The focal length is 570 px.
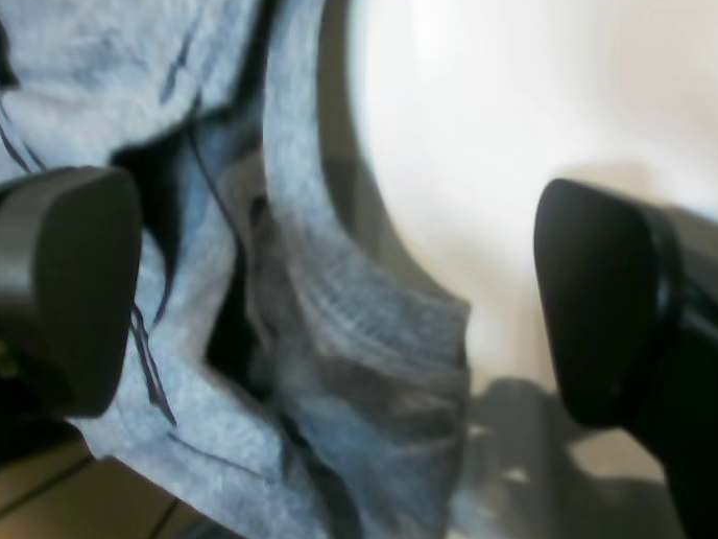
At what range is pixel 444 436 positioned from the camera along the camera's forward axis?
13.5cm

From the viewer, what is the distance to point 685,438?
6.9 cm

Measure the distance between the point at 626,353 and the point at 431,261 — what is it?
0.197 ft

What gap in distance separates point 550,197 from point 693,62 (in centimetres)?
3.0

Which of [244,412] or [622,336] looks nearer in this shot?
[622,336]

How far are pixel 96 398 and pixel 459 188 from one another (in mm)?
79

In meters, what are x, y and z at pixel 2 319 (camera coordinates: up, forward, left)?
(-0.006, 0.069, 0.045)

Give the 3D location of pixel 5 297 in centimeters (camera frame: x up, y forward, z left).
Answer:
(-0.3, 6.8, 4.3)

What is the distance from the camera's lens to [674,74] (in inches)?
3.75

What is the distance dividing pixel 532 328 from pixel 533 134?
0.129ft

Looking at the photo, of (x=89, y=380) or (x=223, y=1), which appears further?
(x=223, y=1)

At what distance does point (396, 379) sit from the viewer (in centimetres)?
12.7

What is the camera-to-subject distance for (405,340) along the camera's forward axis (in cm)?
12.4

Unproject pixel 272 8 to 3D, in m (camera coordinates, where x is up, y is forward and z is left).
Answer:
(0.055, 0.120, 0.018)

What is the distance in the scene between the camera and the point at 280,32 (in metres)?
0.120

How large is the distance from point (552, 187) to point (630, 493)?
65mm

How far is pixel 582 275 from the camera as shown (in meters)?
0.080

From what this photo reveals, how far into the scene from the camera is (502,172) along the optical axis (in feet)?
0.377

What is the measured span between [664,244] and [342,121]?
3.17 inches

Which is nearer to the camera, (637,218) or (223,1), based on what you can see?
(637,218)

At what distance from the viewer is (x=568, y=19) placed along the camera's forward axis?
101 millimetres
